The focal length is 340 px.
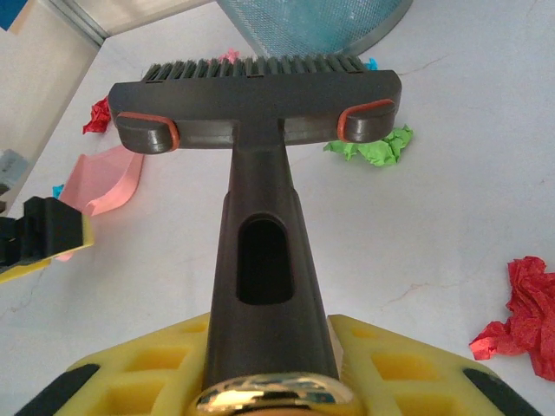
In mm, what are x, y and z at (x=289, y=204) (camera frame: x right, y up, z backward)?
(4, 1, -90)

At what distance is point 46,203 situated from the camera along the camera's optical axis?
32.2cm

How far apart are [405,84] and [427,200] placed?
127mm

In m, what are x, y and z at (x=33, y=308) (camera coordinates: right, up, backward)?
(-0.327, -0.135, -0.454)

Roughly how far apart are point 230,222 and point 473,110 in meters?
0.281

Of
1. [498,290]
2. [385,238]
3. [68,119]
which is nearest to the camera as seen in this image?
[498,290]

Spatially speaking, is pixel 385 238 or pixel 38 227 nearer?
pixel 385 238

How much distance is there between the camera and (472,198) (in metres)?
0.257

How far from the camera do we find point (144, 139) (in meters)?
0.139

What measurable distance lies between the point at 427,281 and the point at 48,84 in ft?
2.690

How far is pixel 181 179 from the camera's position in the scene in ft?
1.390

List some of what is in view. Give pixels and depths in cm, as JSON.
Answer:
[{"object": "dark brush", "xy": [261, 96], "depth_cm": 14.7}]

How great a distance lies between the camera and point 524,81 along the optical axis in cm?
27.6

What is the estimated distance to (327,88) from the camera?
149 mm

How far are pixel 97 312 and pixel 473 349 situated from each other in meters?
0.379

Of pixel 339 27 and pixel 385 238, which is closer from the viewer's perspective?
pixel 385 238

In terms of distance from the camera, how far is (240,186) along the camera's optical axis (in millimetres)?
96

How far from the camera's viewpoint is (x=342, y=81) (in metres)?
0.154
